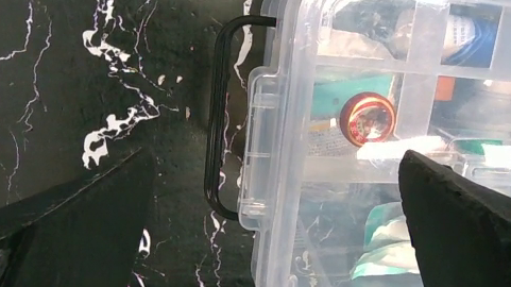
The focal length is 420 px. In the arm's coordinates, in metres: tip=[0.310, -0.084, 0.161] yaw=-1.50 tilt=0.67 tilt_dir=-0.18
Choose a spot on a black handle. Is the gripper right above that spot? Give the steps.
Black handle: pixel (222, 44)
Where the gripper would land: (264, 133)
Error right in the image ~ -0.011 m
Error up in the image ~ 0.027 m
Image right, in the arm's axes = (cos(yaw), sin(yaw)) = (cos(-1.50), sin(-1.50)) = (0.071, -0.997)
Image up, in the arm's axes = (-sin(yaw), cos(yaw)) = (0.997, 0.071)
Move = error right * image right + error up * image up = -0.011 * (0.071, -0.997) + 0.027 * (0.997, 0.071) = (0.026, 0.013) m
New position = tip + move = (0.310, -0.084) + (0.026, 0.013) = (0.336, -0.071) m
Length of the move = sqrt(0.026**2 + 0.013**2) = 0.029 m
Lined up (within 0.02 m)? 0.029 >= 0.02, so no
